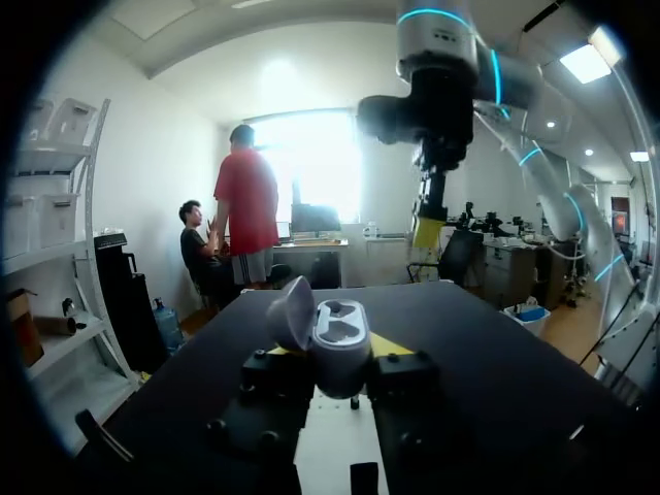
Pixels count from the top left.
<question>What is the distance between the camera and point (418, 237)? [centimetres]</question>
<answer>19.7 centimetres</answer>
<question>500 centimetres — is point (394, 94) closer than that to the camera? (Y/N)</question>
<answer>Y</answer>
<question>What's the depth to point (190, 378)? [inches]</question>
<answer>8.9 inches</answer>
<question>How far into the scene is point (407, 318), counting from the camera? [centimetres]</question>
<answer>43.5 centimetres</answer>
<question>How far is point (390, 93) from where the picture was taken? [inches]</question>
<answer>84.4 inches</answer>
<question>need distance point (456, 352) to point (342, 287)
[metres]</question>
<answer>1.919 metres</answer>
